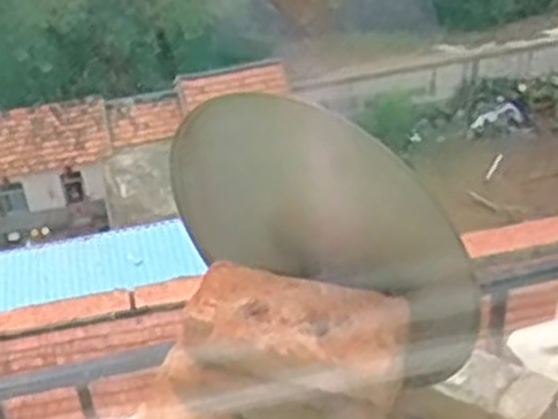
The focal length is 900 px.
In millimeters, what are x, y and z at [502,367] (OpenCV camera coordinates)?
(290, 208, 1222)

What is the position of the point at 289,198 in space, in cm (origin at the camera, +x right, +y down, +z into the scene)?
(1.1, -1.3, 107.2)

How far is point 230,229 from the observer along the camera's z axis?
1158 millimetres

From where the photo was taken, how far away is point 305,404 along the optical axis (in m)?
0.985

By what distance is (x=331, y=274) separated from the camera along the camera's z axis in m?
1.128

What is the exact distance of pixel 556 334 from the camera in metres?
1.422

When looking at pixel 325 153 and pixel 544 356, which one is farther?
pixel 544 356

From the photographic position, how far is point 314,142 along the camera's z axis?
0.987 meters

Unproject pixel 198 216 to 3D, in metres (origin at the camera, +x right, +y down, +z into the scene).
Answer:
(-0.105, 0.010, 1.176)

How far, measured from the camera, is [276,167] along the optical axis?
3.449 ft

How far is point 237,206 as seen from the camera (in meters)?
1.133

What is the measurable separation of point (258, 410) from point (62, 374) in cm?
48.1

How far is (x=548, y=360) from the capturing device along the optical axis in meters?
1.371

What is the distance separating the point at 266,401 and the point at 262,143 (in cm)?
29.1

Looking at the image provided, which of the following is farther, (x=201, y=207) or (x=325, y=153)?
(x=201, y=207)

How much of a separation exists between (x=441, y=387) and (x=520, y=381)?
10.4 cm

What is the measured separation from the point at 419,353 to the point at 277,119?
0.356 m

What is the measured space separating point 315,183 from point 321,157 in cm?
4.2

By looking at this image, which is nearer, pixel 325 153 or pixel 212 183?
pixel 325 153

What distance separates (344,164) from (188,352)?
27.4cm

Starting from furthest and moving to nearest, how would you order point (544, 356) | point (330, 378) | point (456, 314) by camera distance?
point (544, 356) → point (456, 314) → point (330, 378)

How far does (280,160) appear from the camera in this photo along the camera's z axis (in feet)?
3.423

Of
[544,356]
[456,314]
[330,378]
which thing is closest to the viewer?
[330,378]
